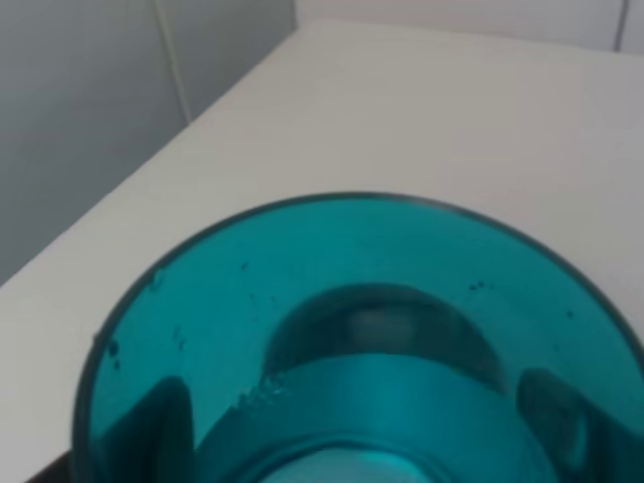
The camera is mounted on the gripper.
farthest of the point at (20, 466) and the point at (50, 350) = point at (50, 350)
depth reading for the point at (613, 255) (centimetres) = 36
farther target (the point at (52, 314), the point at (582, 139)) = point at (582, 139)
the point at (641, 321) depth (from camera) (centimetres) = 32
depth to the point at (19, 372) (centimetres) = 29
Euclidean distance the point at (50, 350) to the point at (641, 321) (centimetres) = 30
